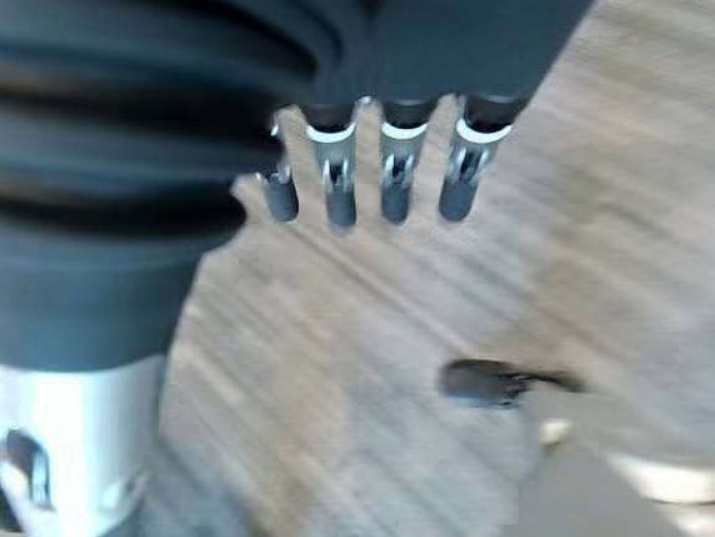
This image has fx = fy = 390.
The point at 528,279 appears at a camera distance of 0.563 meters.
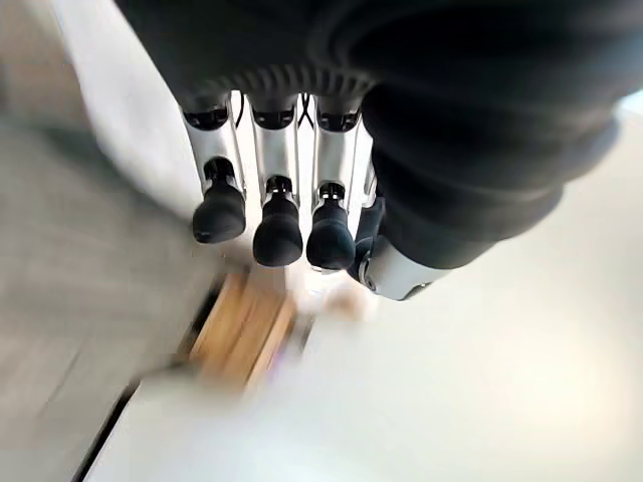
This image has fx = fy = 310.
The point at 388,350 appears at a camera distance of 1.613 meters.
